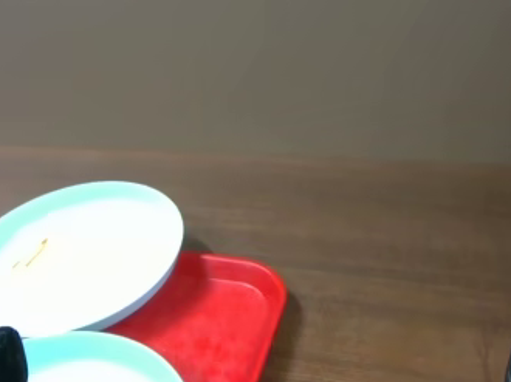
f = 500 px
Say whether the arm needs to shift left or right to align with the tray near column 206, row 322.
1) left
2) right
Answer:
1) left
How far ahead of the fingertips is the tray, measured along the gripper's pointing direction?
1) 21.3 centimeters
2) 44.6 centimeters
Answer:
1) 21.3 centimeters
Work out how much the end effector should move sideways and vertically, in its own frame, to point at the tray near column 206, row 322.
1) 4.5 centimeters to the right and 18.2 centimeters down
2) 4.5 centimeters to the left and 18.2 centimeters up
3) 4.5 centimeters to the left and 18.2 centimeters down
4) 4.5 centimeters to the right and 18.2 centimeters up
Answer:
3) 4.5 centimeters to the left and 18.2 centimeters down
